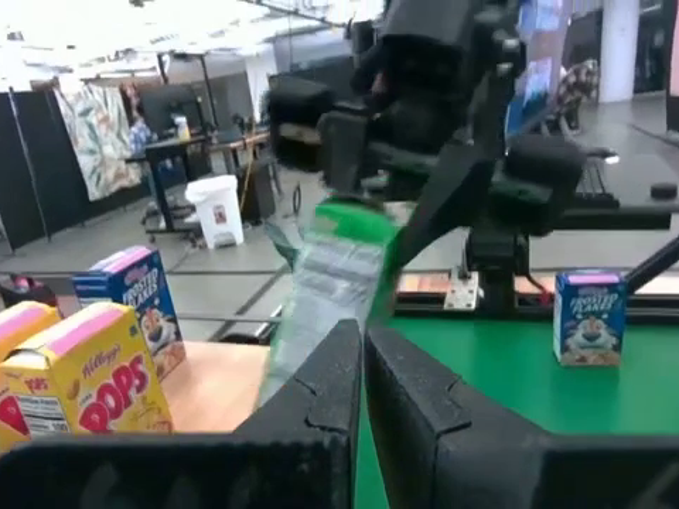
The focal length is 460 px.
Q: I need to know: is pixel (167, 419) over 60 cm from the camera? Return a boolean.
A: False
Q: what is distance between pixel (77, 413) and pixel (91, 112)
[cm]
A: Approx. 612.2 cm.
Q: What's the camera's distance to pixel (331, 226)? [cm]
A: Approx. 20.8 cm.
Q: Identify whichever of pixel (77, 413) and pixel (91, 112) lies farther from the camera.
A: Pixel (91, 112).
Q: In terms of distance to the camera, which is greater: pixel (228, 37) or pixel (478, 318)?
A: Pixel (228, 37).
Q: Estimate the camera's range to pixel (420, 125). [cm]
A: Approx. 27.2 cm.
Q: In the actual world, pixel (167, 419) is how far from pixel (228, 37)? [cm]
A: Approx. 566.7 cm.
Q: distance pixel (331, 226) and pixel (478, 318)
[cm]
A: Approx. 61.7 cm.
